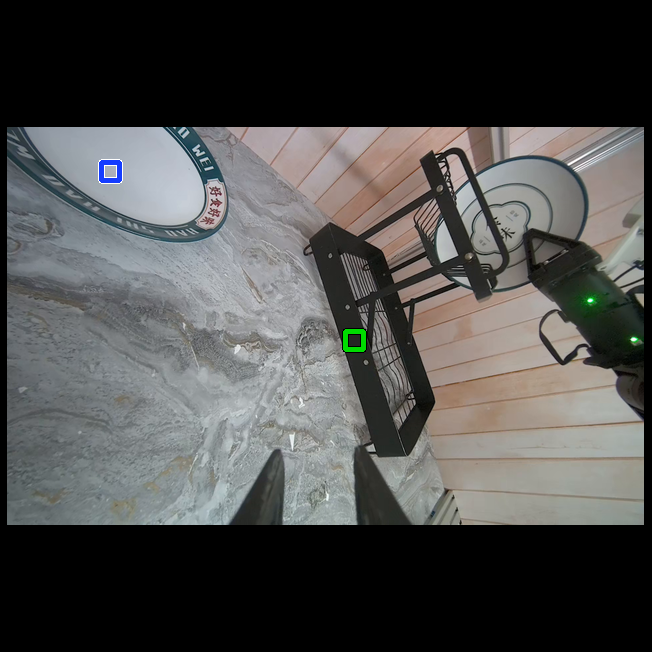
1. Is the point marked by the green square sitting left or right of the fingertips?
right
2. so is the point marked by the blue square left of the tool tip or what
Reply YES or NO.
YES.
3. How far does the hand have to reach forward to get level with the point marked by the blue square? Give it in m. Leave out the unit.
0.212
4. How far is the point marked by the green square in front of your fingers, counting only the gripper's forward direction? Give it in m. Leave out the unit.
0.279
